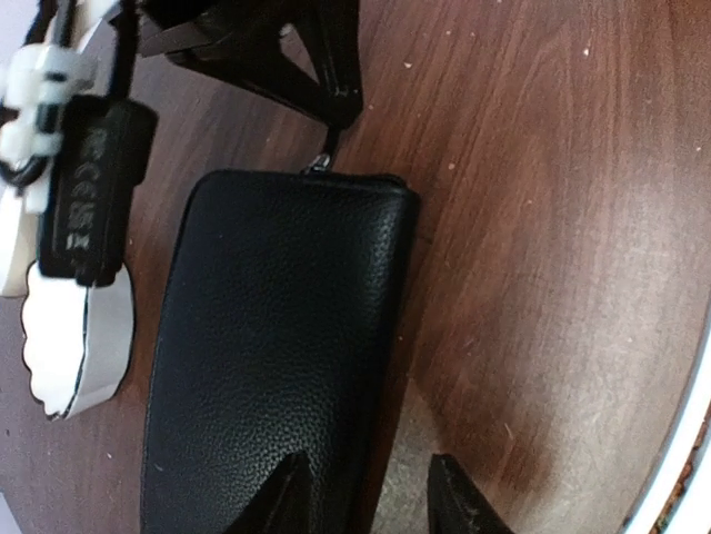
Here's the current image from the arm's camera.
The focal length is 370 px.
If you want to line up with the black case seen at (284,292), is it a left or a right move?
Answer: Left
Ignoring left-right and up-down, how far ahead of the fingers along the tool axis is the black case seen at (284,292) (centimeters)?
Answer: Approx. 5.7 cm
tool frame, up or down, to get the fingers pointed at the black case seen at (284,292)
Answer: Up
